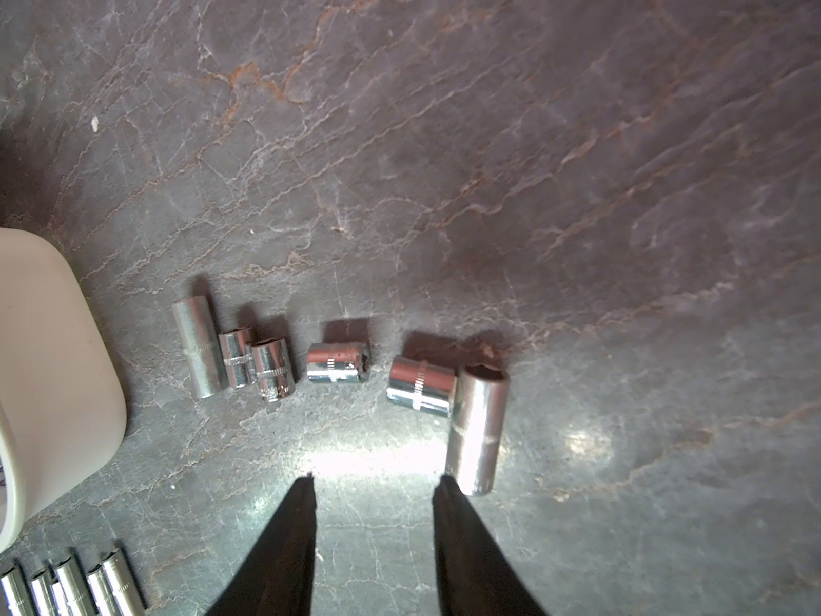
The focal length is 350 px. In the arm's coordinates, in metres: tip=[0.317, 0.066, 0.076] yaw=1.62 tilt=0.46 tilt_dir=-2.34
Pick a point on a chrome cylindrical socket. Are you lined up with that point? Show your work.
Chrome cylindrical socket: at (476, 416)
Going straight down, the gripper lands at: (418, 402)
Gap right in the picture ≈ 0.026 m
Gap up in the picture ≈ 0.006 m (measured in the arm's xy plane; from this camera angle, the point appears below the landing spot)
Picture right, in the arm's axes = (cos(yaw), sin(yaw)) = (cos(1.62), sin(1.62)) = (-0.049, 0.999)
Picture up, in the arm's axes = (-sin(yaw), cos(yaw)) = (-0.999, -0.049)
Move = gap right × picture right + gap up × picture up = 0.026 × (-0.049, 0.999) + 0.006 × (-0.999, -0.049) = (-0.007, 0.026) m
Goal = tip + move = (0.317, 0.066) + (-0.007, 0.026) = (0.310, 0.092) m
Length of the move = √((-0.007)² + 0.026²) = 0.027 m
Lined up (within 0.02 m)? 0.027 ≥ 0.02, so no
